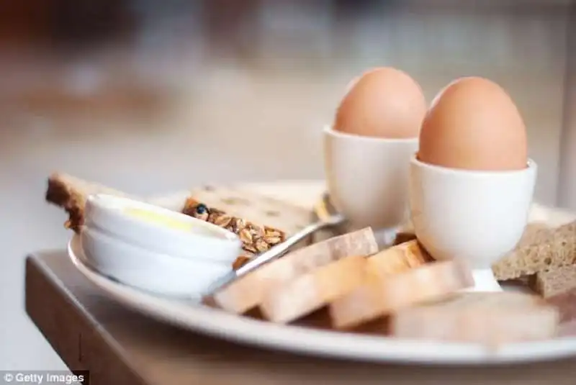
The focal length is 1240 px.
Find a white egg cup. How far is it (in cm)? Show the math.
Location: (470, 214)
Opposite edges: (410, 196), (523, 229)
Size in pixels = sqrt((523 - 410)^2 + (229 - 196)^2) = 118 px
Actual size ≈ 4.7 cm
Distance = focal length * actual size / size in pixels = 1240 * 4.7 / 118 = 49.4 cm
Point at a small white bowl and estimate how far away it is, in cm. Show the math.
Location: (160, 229)
Opposite edges: (85, 209), (240, 252)
Size in pixels = sqrt((240 - 85)^2 + (252 - 209)^2) = 161 px
Actual size ≈ 6.1 cm
Distance = focal length * actual size / size in pixels = 1240 * 6.1 / 161 = 47.0 cm
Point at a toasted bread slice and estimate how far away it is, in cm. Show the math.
Location: (336, 281)
Opposite edges: (261, 310), (421, 248)
Size in pixels = sqrt((421 - 261)^2 + (310 - 248)^2) = 172 px
Actual size ≈ 6.3 cm
Distance = focal length * actual size / size in pixels = 1240 * 6.3 / 172 = 45.4 cm
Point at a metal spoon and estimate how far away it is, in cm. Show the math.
Location: (285, 246)
Opposite edges: (204, 295), (335, 210)
Size in pixels = sqrt((335 - 204)^2 + (295 - 210)^2) = 156 px
Actual size ≈ 7.3 cm
Distance = focal length * actual size / size in pixels = 1240 * 7.3 / 156 = 58.0 cm
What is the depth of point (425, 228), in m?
0.50
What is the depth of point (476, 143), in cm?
49.0
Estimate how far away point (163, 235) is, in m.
0.46
